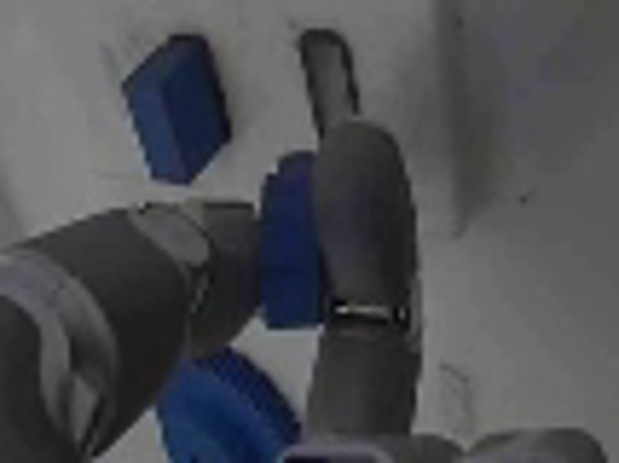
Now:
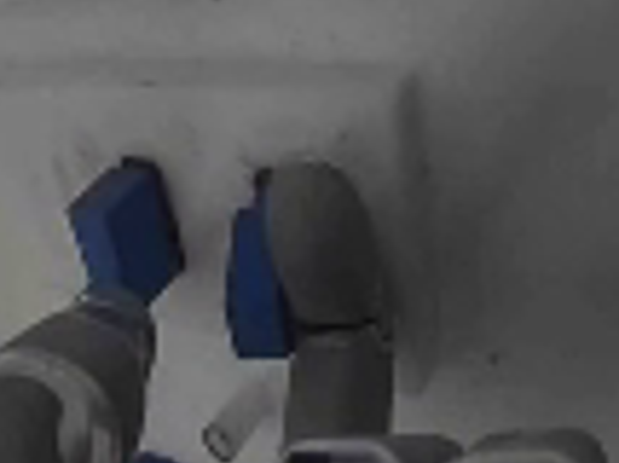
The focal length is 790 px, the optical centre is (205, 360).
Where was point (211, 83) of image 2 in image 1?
out of view
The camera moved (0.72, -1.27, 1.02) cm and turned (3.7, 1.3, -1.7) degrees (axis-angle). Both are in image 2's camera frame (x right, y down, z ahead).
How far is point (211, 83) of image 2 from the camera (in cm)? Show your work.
Same point in image 1: out of view, so can't triangulate
Depth by eye ≈ 13.8 cm
